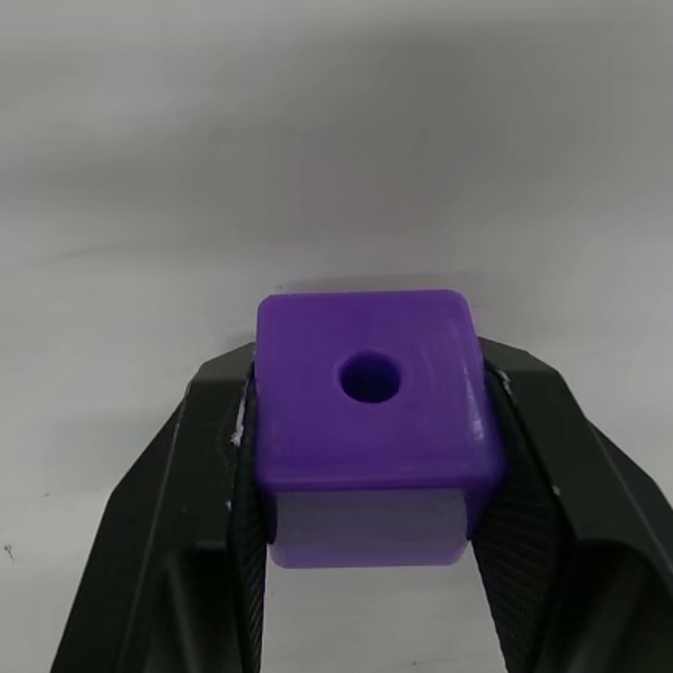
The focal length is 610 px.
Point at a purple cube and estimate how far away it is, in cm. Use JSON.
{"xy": [380, 453], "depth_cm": 7.1}
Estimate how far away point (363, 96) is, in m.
0.086
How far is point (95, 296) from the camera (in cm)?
8.9
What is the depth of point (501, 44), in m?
0.086
